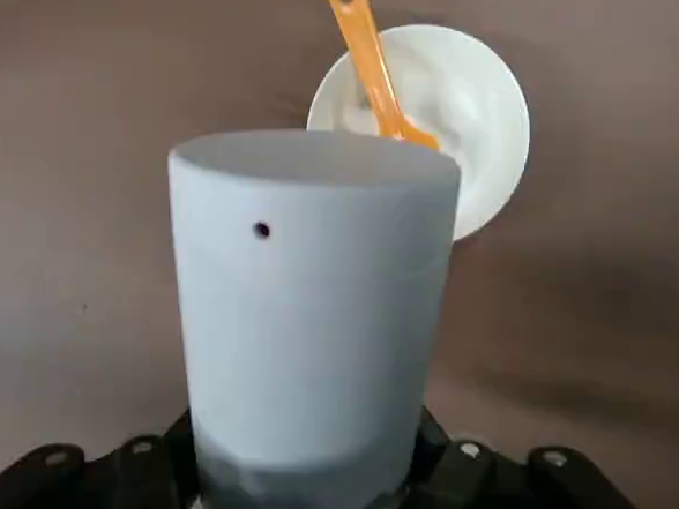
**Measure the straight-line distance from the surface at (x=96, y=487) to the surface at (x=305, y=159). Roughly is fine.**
Around 78 mm, point to point.

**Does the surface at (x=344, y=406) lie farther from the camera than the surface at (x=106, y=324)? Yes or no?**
No.

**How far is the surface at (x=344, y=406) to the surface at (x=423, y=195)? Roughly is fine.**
That's roughly 46 mm.

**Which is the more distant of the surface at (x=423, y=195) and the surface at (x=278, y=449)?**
The surface at (x=278, y=449) sits farther back.

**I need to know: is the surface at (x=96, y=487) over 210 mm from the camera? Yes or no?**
No.

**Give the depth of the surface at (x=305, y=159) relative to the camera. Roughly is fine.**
About 85 mm.

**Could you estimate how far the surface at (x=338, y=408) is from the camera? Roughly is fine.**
Approximately 90 mm.

